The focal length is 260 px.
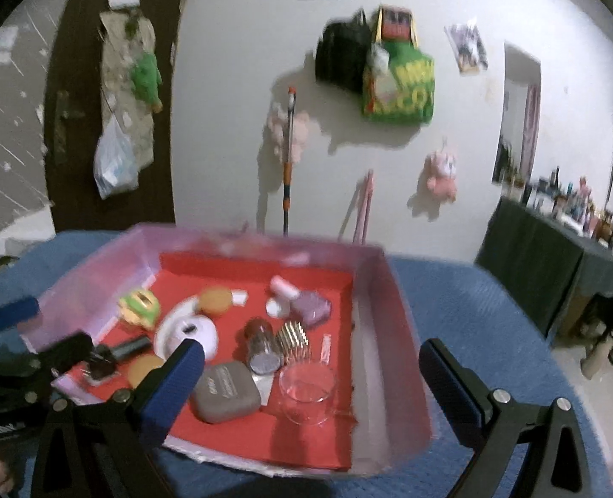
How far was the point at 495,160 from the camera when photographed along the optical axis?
3.520ft

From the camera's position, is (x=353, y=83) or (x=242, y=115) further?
(x=242, y=115)

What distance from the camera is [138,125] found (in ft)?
2.858

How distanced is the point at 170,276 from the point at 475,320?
398 millimetres

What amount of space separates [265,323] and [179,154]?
53.50 inches

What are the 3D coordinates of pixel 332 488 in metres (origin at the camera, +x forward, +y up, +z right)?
(0.111, -0.149, 0.016)

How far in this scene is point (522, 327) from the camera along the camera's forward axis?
25.0 centimetres

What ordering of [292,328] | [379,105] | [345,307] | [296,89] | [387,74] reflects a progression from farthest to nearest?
[296,89]
[379,105]
[387,74]
[345,307]
[292,328]

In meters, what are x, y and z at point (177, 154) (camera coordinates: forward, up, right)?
(1.250, 0.532, -0.710)

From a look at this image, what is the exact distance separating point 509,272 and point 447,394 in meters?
1.337

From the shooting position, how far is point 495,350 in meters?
0.218

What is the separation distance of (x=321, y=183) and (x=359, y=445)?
47.38 inches

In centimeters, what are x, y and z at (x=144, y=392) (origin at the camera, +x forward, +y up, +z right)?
(6.2, -4.5, -5.3)

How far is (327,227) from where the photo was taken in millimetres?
1346

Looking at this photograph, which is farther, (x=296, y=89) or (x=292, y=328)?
(x=296, y=89)

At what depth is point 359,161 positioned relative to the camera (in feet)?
3.891

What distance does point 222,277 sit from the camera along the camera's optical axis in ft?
1.014

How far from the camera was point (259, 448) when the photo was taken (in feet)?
0.438

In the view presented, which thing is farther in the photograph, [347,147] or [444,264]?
[347,147]

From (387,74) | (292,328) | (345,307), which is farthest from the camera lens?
(387,74)

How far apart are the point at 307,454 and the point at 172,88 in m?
1.566

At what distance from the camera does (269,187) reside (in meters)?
1.288

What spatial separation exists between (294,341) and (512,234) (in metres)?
1.331
